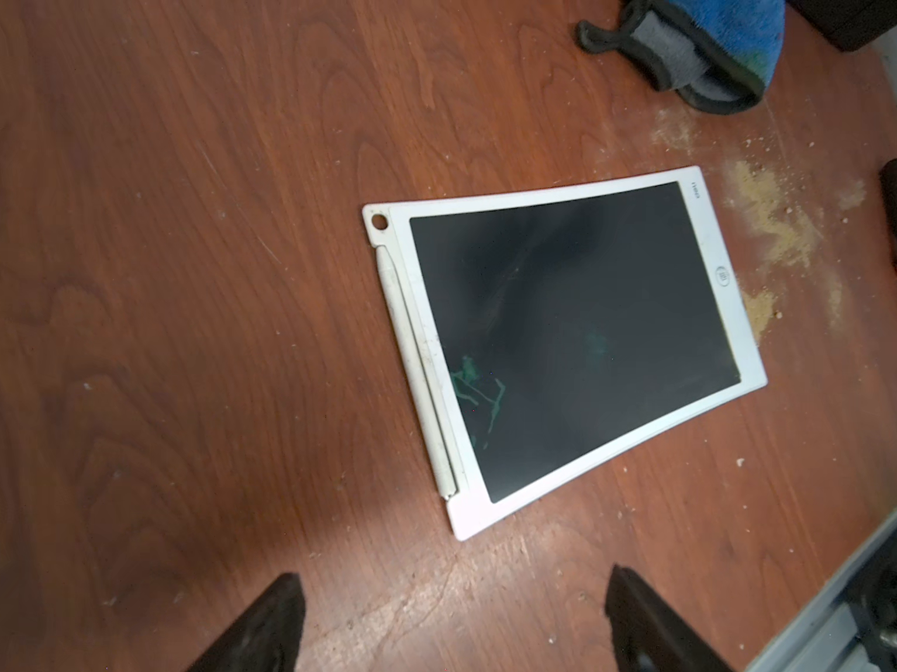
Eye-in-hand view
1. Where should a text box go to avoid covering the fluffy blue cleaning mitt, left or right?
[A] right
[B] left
B
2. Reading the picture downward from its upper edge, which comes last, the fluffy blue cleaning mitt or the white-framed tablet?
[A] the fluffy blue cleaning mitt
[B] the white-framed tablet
B
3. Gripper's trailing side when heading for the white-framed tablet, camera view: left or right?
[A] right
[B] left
B
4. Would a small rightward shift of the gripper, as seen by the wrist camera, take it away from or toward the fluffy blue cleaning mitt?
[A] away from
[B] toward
B
